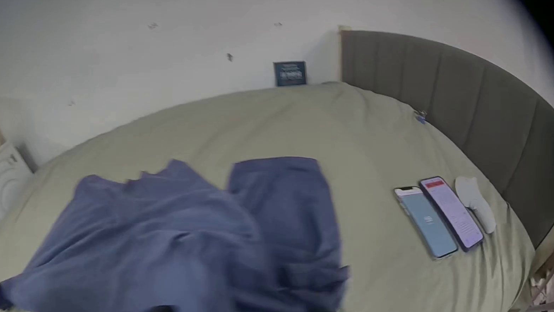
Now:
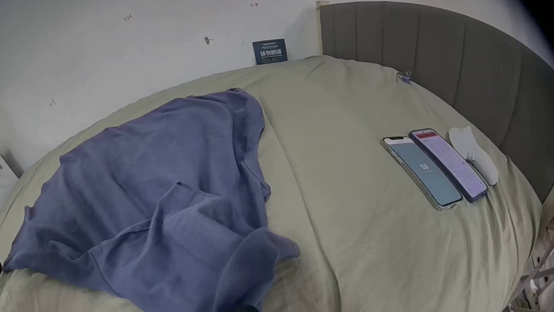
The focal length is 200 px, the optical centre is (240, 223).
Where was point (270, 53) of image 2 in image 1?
[290, 75]
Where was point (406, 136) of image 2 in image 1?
[415, 186]
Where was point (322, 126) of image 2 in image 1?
[341, 173]
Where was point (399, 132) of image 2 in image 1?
[409, 181]
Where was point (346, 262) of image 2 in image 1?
[351, 306]
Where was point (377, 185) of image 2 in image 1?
[383, 238]
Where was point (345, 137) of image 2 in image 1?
[360, 187]
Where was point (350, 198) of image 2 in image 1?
[359, 250]
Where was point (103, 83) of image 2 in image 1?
[124, 90]
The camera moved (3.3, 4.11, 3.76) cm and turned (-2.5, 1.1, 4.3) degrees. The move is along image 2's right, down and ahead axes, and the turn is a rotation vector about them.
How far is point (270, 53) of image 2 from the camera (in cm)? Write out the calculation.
In image 1: (290, 75)
Lens distortion: too large to triangulate
Estimated depth: about 81.6 cm
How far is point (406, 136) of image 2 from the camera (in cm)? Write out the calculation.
In image 1: (415, 186)
Lens distortion: too large to triangulate
Estimated depth: about 24.5 cm
